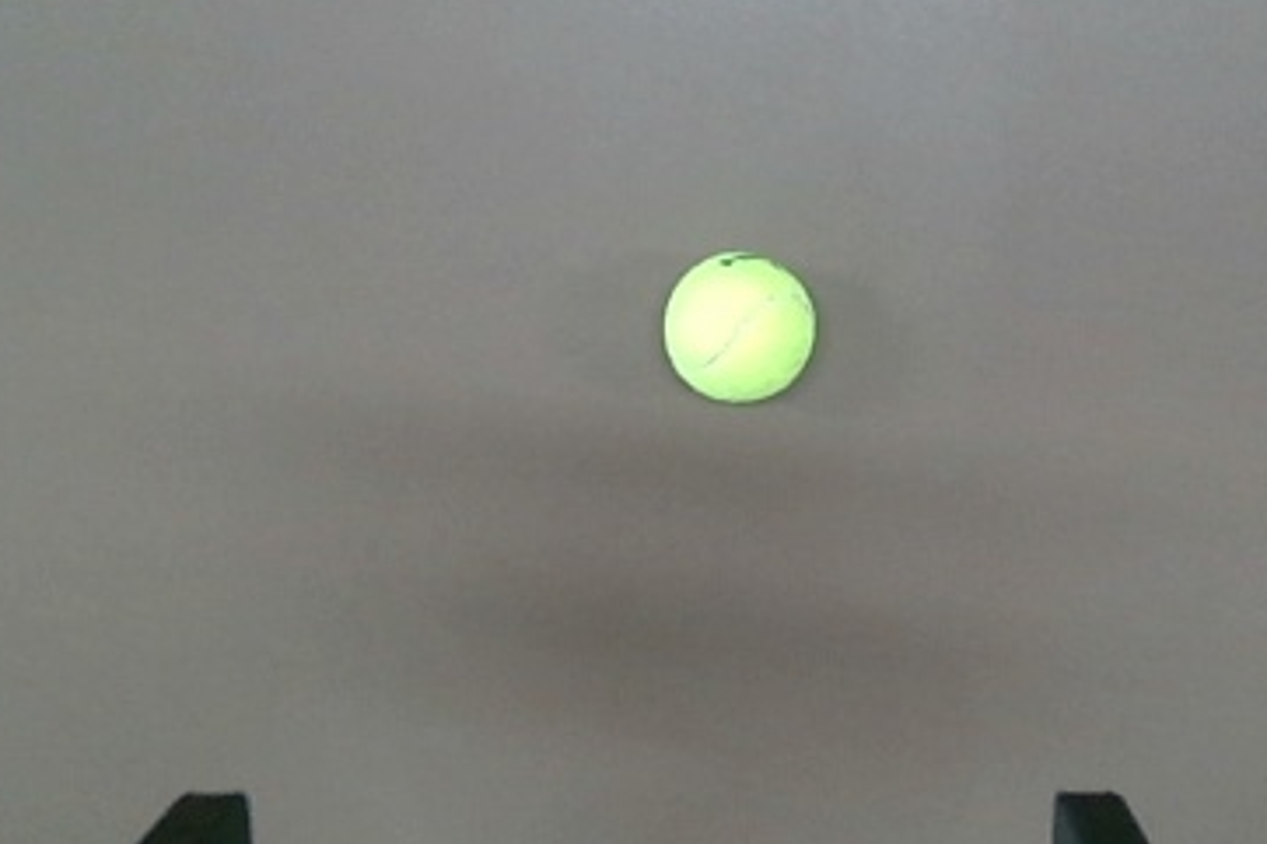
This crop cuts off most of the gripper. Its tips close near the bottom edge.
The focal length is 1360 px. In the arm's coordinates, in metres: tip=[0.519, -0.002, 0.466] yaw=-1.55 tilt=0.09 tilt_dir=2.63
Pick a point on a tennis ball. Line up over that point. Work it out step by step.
Tennis ball: pixel (743, 320)
Spot straight below the gripper: (764, 281)
Error right in the image ≈ -0.009 m
Error up in the image ≈ -0.017 m
Image right, in the arm's axes = (cos(yaw), sin(yaw)) = (cos(-1.55), sin(-1.55)) = (0.021, -1.000)
Image up, in the arm's axes = (-sin(yaw), cos(yaw)) = (1.000, 0.021)
Move = error right * image right + error up * image up = -0.009 * (0.021, -1.000) + (-0.017) * (1.000, 0.021) = (-0.017, 0.009) m
New position = tip + move = (0.519, -0.002) + (-0.017, 0.009) = (0.502, 0.007) m
Distance to move = sqrt((-0.017)^2 + 0.009^2) = 0.019 m
Lined up before moving (within 0.02 m)? 0.019 < 0.02, so yes
